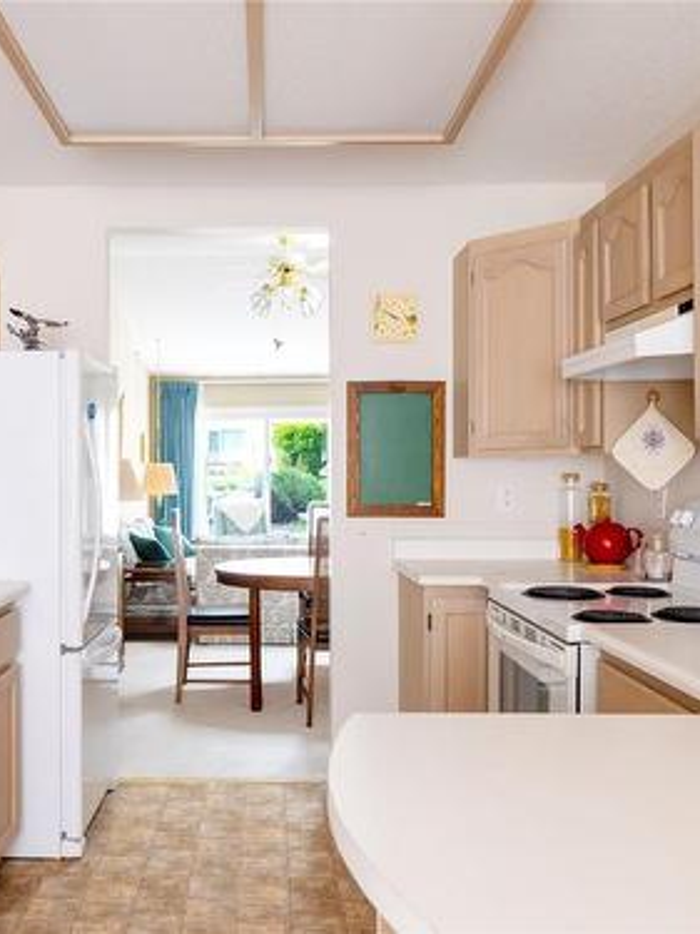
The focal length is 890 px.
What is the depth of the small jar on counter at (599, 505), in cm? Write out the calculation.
Endpoints: (599, 480), (599, 522)
Actual size ~ 15.7 cm
Size in the image = 522 - 480 = 42 px
Distance from the camera = focal length * actual size / size in the image = 890 * 15.7 / 42 = 332.7 cm
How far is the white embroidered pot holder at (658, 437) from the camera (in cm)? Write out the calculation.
Endpoints: (629, 424), (678, 474)
Actual size ~ 22.6 cm
Size in the image = sqrt((678 - 629)**2 + (474 - 424)**2) = 70 px
Distance from the camera = focal length * actual size / size in the image = 890 * 22.6 / 70 = 287.3 cm
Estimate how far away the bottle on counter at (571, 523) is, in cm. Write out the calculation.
Endpoints: (570, 471), (568, 563)
Actual size ~ 36.0 cm
Size in the image = sqrt((570 - 568)**2 + (563 - 471)**2) = 92 px
Distance from the camera = focal length * actual size / size in the image = 890 * 36.0 / 92 = 348.3 cm
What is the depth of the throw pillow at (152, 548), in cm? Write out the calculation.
Endpoints: (129, 534), (170, 559)
Actual size ~ 34.1 cm
Size in the image = sqrt((170 - 129)**2 + (559 - 534)**2) = 48 px
Distance from the camera = focal length * actual size / size in the image = 890 * 34.1 / 48 = 632.3 cm
